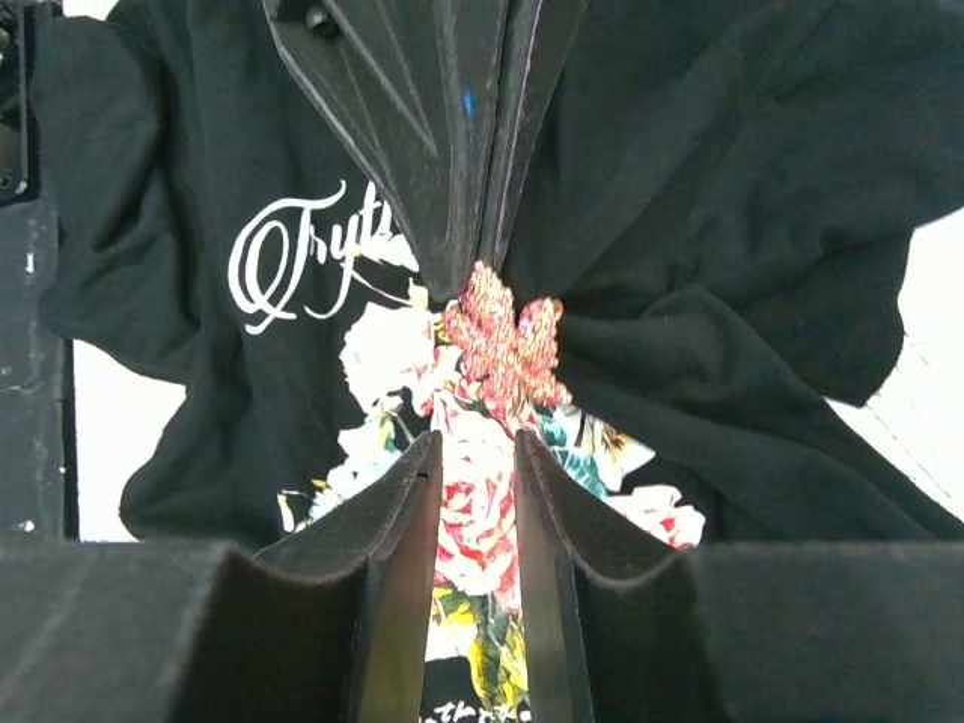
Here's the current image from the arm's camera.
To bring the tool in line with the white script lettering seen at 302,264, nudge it left.
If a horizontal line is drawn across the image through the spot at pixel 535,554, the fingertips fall above it.
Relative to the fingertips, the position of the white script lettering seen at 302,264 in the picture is higher.
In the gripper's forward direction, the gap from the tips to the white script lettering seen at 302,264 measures 139 millimetres.
